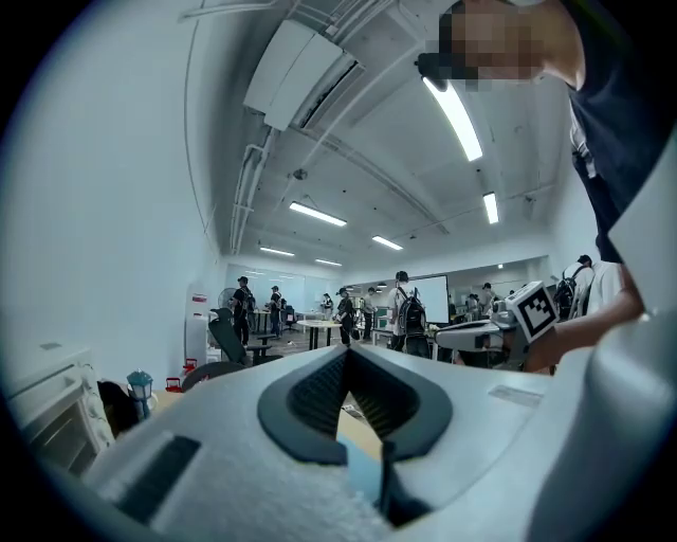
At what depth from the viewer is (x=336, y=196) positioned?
372.7 centimetres

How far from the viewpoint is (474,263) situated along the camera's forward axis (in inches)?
170.60

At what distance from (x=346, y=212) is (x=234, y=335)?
3945 millimetres

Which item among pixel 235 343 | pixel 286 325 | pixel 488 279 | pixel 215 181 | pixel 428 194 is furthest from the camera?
pixel 286 325

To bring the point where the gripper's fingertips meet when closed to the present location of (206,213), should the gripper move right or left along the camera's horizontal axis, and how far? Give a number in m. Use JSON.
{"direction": "left", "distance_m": 2.071}

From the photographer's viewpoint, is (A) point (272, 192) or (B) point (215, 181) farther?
(A) point (272, 192)

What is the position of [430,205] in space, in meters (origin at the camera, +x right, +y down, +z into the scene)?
(2.205, -1.591, 3.600)

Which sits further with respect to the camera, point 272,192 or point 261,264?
point 261,264

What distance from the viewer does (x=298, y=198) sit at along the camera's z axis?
3.816 meters

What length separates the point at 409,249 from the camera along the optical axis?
5821 millimetres

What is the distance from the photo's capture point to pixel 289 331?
561.3 centimetres

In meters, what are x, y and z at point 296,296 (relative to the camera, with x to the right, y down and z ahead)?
(-1.679, 1.033, 5.641)

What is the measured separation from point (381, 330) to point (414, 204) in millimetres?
2987

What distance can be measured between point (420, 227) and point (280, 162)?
4486 millimetres

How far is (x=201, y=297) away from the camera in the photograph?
5.794ft

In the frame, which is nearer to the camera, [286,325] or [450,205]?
[450,205]

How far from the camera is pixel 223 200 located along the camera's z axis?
2860 mm

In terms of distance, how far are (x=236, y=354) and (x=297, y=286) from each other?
4.328 meters

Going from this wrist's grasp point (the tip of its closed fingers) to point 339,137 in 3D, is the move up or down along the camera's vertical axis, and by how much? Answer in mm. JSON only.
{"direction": "up", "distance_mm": 2020}

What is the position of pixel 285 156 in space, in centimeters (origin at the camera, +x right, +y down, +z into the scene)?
(-106.9, -208.7, 250.5)

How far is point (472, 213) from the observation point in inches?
142.76

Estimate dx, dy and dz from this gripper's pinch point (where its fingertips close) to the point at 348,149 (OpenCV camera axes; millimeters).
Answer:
(78, -1837, 1959)

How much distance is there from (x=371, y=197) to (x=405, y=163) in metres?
1.337

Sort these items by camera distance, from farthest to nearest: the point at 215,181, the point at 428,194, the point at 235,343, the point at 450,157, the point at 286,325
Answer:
1. the point at 286,325
2. the point at 428,194
3. the point at 450,157
4. the point at 215,181
5. the point at 235,343

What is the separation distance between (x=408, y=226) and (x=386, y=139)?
11.117 ft

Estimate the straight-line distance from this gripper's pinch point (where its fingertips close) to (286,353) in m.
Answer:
3.914

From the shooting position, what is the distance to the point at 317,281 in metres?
6.031
